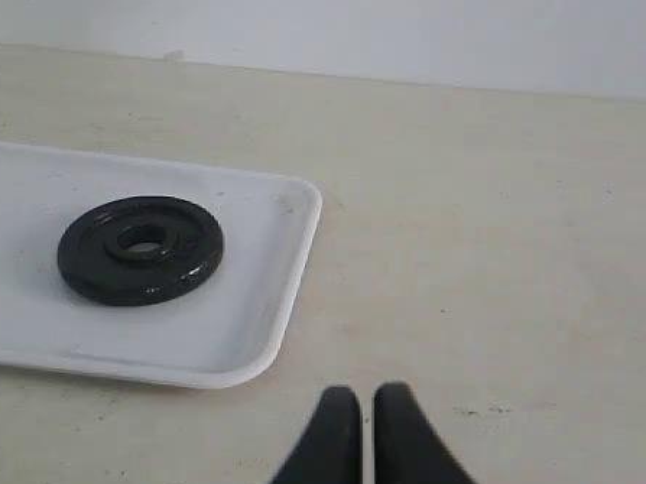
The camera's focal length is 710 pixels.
The vector from the surface at (23, 116) to the surface at (194, 236) has a length of 23.7cm.
The estimated depth of the surface at (223, 201) from the camera is 48.6cm.
When the surface at (557, 435) and the surface at (278, 70) are compared by distance to the camera, the closer is the surface at (557, 435).
